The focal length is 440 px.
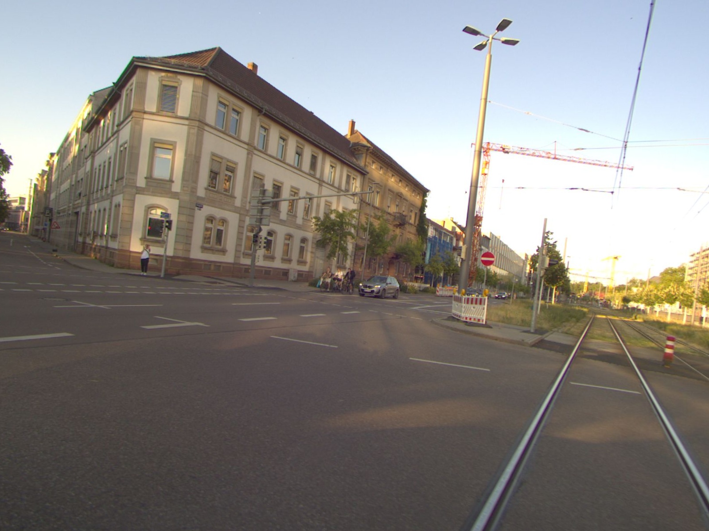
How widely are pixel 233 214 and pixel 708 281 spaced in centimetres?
5216

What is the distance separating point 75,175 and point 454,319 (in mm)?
49082

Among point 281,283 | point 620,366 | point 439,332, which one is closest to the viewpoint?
point 620,366

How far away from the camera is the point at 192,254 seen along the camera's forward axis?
1093 inches

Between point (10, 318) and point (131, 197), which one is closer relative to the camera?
point (10, 318)

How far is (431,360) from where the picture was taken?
856 cm

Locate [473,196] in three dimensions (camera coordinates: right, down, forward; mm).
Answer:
(5198, -2929, 19312)

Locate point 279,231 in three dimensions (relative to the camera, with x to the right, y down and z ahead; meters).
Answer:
(-6.15, -2.70, 35.92)

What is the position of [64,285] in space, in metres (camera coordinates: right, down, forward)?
(-9.97, 0.67, 14.98)

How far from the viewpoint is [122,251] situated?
26.7 metres

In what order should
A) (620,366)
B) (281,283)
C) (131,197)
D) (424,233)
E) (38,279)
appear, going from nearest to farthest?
(620,366)
(38,279)
(131,197)
(281,283)
(424,233)

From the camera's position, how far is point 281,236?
3624 centimetres

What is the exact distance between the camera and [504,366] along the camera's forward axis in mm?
8813

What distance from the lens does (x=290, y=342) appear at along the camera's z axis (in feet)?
28.4

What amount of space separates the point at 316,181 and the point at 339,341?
105 ft

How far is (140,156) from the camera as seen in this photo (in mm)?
26827

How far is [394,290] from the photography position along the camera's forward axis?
3287cm

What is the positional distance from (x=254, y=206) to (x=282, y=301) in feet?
33.1

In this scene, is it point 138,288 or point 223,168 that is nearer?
point 138,288

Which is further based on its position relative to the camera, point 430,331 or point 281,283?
point 281,283

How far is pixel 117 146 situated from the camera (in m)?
30.4

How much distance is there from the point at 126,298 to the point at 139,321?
4733mm

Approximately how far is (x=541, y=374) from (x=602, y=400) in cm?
159
